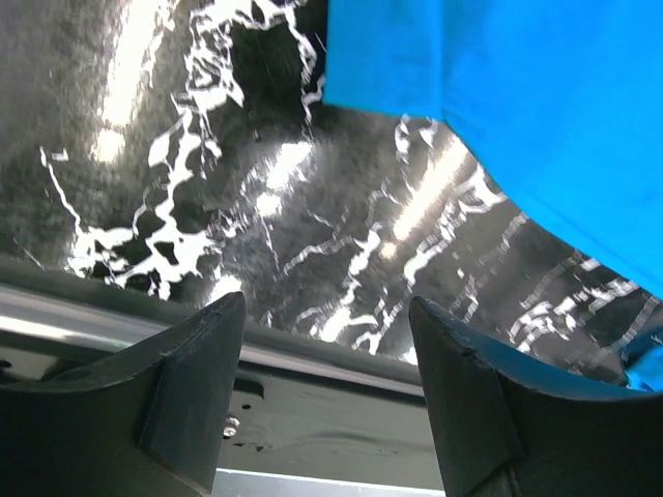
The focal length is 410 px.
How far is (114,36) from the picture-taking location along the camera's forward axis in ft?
0.483

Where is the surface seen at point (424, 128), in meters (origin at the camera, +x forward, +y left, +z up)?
(0.186, -0.042, 0.057)

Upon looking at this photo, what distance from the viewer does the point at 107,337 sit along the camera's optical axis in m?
0.237

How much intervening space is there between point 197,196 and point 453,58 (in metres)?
0.126

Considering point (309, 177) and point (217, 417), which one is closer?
point (217, 417)

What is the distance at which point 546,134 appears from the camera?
18.7 centimetres

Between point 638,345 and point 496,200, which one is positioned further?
point 638,345

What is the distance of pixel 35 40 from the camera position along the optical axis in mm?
145

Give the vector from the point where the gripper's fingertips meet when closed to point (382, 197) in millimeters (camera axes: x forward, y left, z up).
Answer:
(56, -27, 47)

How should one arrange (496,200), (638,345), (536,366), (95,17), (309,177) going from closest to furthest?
1. (536,366)
2. (95,17)
3. (309,177)
4. (496,200)
5. (638,345)

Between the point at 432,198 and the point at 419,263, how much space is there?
0.141ft

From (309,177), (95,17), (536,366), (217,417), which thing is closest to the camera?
(536,366)

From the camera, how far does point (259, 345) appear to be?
0.269 metres

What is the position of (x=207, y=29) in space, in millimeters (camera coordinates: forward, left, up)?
(150, 47, 84)

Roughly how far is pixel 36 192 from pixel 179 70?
0.087 m

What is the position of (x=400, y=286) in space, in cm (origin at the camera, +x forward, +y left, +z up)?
(24.4, -4.1, -2.1)

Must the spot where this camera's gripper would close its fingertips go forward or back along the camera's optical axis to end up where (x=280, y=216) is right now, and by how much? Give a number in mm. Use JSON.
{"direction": "forward", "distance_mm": 54}

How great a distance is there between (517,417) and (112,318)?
0.241 metres

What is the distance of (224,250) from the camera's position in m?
0.210

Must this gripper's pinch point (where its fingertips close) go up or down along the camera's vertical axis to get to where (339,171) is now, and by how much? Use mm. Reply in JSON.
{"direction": "up", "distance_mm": 58}

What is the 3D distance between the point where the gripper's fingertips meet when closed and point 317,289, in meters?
0.087

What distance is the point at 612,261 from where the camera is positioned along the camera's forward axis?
250 millimetres

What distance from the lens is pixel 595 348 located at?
0.315 metres

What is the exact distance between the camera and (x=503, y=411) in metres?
0.072

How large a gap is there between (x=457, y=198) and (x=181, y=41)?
14.6 centimetres

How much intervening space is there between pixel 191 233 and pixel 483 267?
0.554 feet

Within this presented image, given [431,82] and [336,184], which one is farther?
[336,184]
